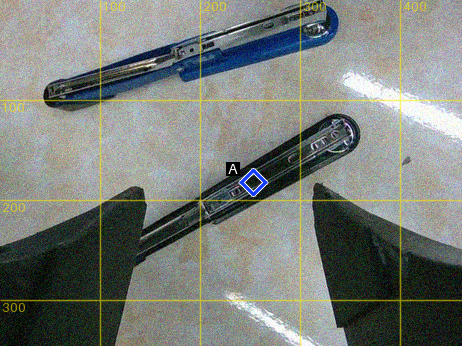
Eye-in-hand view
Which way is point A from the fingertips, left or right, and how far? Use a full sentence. With respect to the gripper tips, the lateral displacement of point A is 2.2 centimetres to the right.
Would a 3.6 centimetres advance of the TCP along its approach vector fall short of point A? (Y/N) Y.
